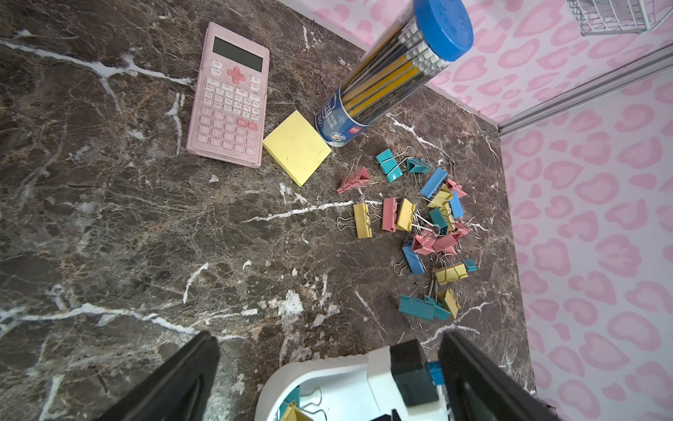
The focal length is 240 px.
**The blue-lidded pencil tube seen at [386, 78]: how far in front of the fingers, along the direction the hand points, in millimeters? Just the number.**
222

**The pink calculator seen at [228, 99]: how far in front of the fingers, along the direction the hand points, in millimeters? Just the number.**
251

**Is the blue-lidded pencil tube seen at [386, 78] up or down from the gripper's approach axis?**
up

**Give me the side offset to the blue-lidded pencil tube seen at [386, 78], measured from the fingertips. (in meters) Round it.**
right: 0.06

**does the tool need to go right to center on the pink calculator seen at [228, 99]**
No.

